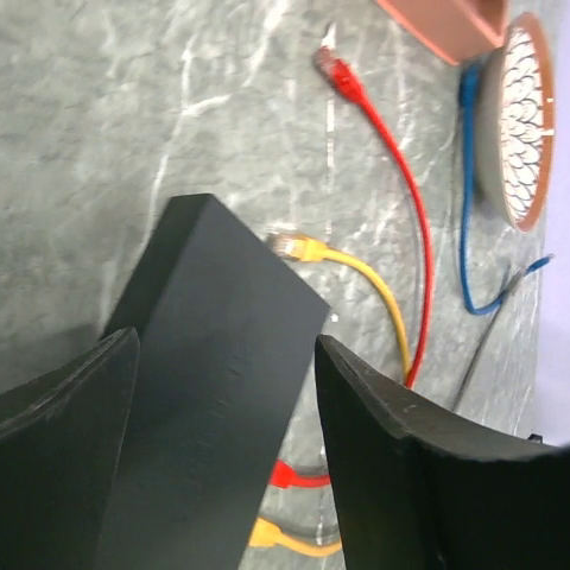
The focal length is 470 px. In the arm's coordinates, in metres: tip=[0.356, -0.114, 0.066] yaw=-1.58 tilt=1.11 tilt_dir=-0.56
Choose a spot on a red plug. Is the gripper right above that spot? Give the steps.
Red plug: pixel (285, 477)
Spot straight below the gripper: (174, 336)
Gap right in the picture: about 0.085 m
Gap up in the picture: about -0.081 m
Picture right, in the arm's axes = (cos(yaw), sin(yaw)) = (cos(-1.58), sin(-1.58)) = (-0.009, -1.000)
Picture up, in the arm's axes = (-sin(yaw), cos(yaw)) = (1.000, -0.009)
Move = gap right * picture right + gap up * picture up = 0.085 * (-0.009, -1.000) + (-0.081) * (1.000, -0.009) = (-0.082, -0.084) m
Goal = tip + move = (0.356, -0.114) + (-0.082, -0.084) = (0.274, -0.198) m
Length of the move = sqrt((-0.082)^2 + (-0.084)^2) = 0.117 m
Lined up (within 0.02 m)? 0.117 >= 0.02, so no
